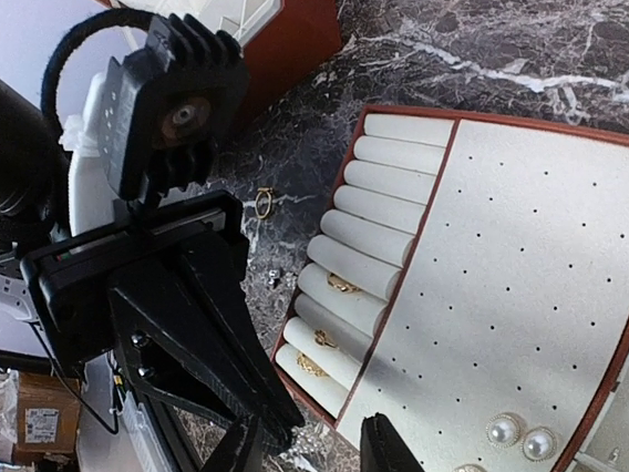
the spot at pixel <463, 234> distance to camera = 137 mm
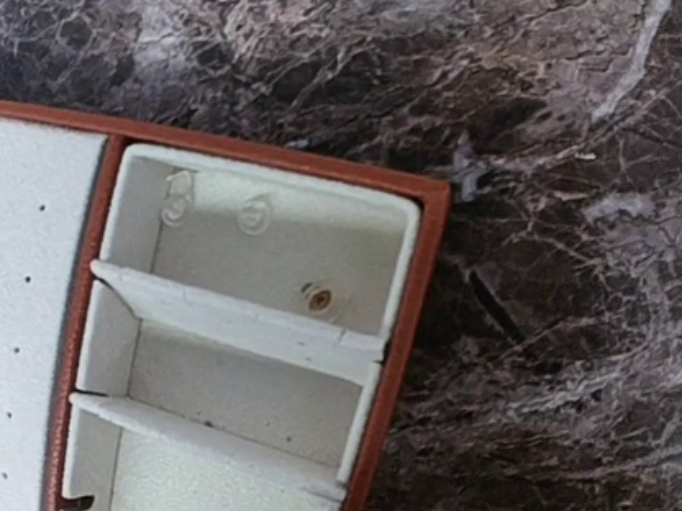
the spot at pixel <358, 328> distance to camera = 103 mm
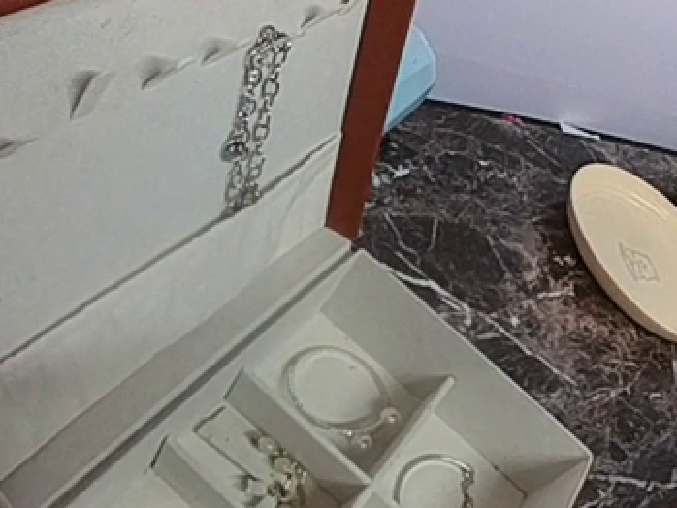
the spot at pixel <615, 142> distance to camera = 746 mm
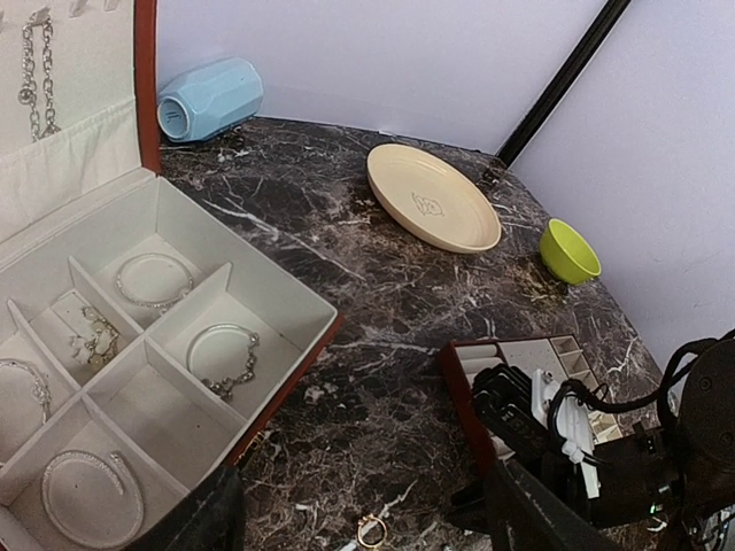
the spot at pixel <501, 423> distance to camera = 178 mm
